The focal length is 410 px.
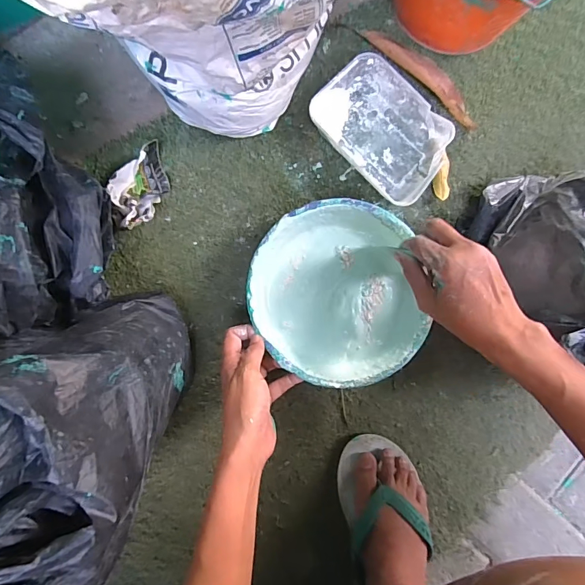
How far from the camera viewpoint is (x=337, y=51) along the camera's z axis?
51.9 cm

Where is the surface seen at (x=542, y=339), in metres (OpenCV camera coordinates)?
(0.200, 0.038, 0.325)

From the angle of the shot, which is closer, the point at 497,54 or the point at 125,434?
the point at 125,434

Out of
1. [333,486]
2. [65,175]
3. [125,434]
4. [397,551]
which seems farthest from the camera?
[333,486]

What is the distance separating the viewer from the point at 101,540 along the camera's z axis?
0.847ft

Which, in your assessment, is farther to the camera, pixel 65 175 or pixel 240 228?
pixel 240 228

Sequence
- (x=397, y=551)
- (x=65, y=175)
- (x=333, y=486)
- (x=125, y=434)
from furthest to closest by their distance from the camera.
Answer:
(x=333, y=486) > (x=397, y=551) > (x=65, y=175) > (x=125, y=434)

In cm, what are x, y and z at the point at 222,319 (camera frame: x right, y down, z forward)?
(-8.4, 3.3, 49.3)

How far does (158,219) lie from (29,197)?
136 mm

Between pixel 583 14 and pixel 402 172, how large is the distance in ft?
1.120

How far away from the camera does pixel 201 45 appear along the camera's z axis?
33.5 centimetres

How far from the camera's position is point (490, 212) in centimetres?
48.2

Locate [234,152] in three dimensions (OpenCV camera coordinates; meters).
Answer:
(-0.071, -0.172, 0.498)

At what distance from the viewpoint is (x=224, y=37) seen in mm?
339

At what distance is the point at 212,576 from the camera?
0.310m

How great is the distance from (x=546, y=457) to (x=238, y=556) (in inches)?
16.58

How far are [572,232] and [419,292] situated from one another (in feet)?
0.509

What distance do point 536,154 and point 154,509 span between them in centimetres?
65.8

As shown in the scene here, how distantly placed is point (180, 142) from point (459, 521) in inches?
23.05

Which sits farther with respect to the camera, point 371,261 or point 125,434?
point 371,261

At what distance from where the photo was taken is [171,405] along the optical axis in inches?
16.57

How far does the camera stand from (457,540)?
0.518 metres

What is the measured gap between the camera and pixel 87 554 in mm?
254
